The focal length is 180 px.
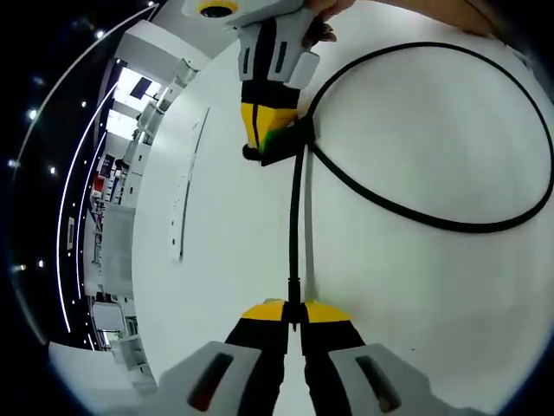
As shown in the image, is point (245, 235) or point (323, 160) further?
point (245, 235)

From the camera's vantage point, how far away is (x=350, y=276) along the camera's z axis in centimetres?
10.5

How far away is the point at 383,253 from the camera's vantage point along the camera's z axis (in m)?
0.10

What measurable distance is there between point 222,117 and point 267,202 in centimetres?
18.8

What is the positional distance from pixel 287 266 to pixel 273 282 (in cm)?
1.9

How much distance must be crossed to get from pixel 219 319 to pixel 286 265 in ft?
0.36

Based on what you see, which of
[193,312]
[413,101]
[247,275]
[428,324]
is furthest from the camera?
[193,312]

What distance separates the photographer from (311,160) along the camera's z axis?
0.14 metres

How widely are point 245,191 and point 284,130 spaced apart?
67mm

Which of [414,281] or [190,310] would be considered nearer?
[414,281]

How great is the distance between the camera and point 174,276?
0.24m

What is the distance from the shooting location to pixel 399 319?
0.08 m

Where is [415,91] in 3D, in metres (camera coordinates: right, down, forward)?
(0.099, -0.097, 0.096)

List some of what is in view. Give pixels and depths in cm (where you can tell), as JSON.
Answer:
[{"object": "black charging cable", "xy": [450, 224]}, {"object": "white desk", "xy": [415, 312], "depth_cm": 7.7}, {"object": "black strap", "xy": [285, 149], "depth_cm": 14.8}]

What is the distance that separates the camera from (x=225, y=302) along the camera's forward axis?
6.30 inches

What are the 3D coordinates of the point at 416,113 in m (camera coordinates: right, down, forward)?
(0.092, -0.073, 0.095)

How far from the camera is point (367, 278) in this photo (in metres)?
0.10

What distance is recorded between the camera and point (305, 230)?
0.422 feet
